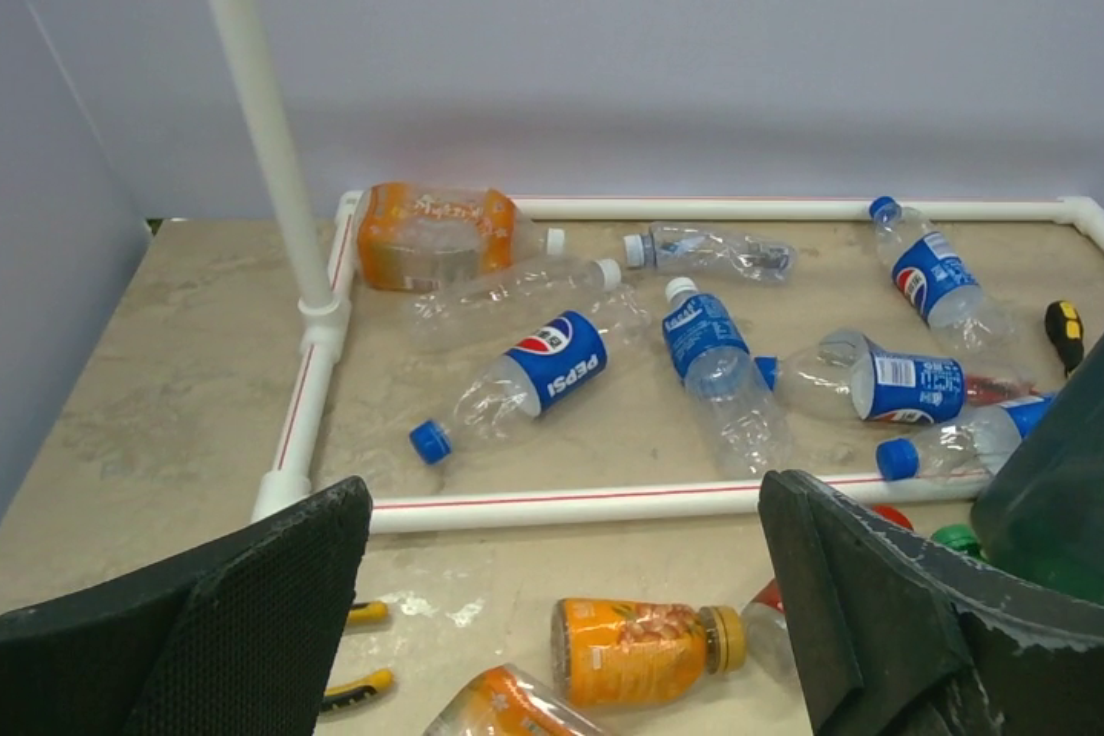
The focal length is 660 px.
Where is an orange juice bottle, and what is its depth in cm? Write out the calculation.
Pixel: (437, 233)
Edge pixels: (354, 232), (562, 249)
Span in the image = √((562 − 354)² + (249 − 232)²) = 209 px
Physical span ≈ 19.5 cm
Distance from the camera = focal length × physical span ÷ span in the image = 660 × 19.5 ÷ 209 = 61.6 cm
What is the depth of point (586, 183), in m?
0.738
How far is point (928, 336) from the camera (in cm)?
67.2
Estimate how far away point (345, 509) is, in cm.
12.9
